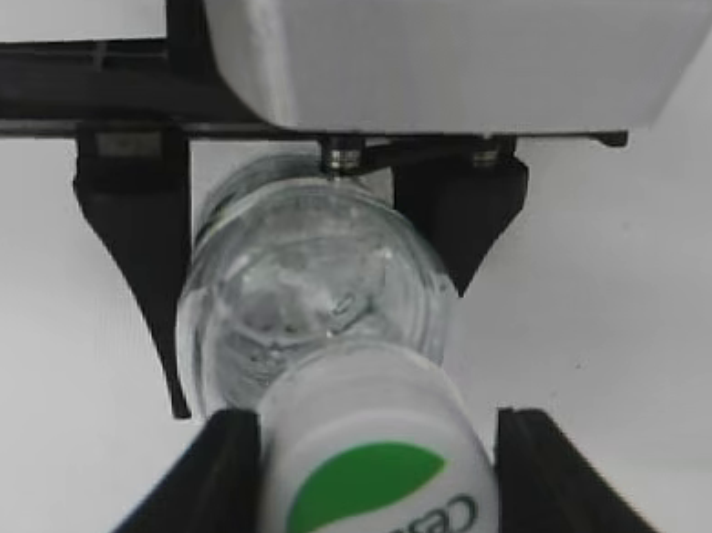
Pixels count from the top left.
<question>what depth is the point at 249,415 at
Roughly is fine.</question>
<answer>116 millimetres</answer>
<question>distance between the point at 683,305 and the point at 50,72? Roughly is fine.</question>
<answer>216 millimetres</answer>
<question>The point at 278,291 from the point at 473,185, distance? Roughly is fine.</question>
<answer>66 millimetres</answer>
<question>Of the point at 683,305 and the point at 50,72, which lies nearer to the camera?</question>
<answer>the point at 50,72</answer>
